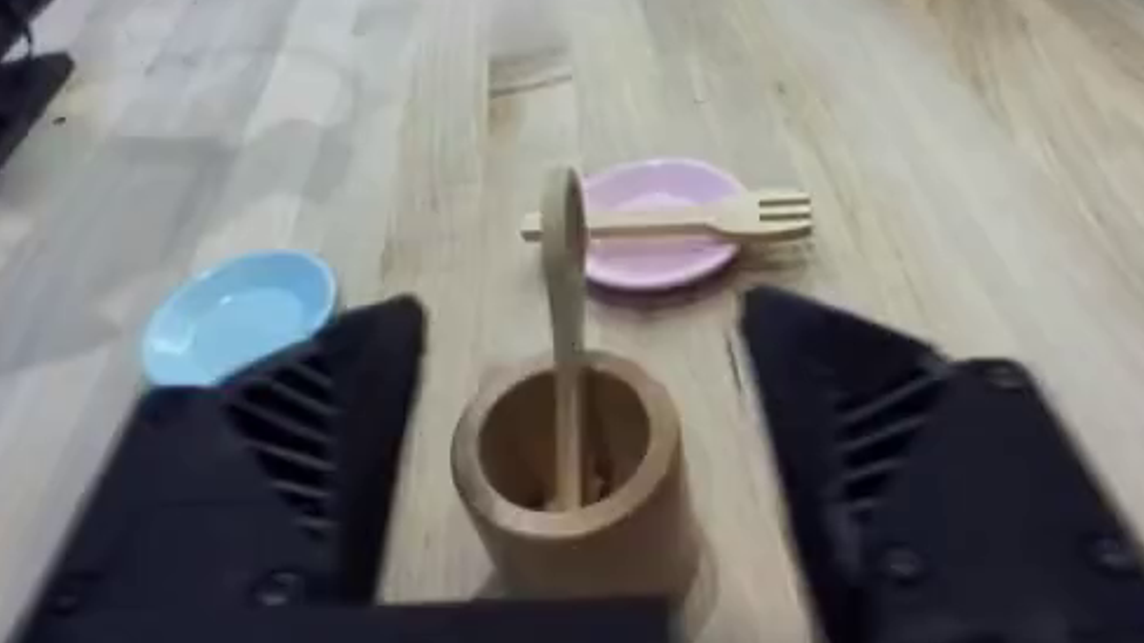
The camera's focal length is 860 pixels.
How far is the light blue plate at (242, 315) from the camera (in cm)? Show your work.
Actual size ≈ 8.0 cm
Edges: (141, 362), (329, 267)
Size in pixels = √((329 - 141)² + (362 - 267)²) = 211 px
Depth = focal length × actual size / size in pixels = 860 × 8.0 / 211 = 32.6 cm
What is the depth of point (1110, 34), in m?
0.402
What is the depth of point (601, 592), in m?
0.213
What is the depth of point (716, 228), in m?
0.323
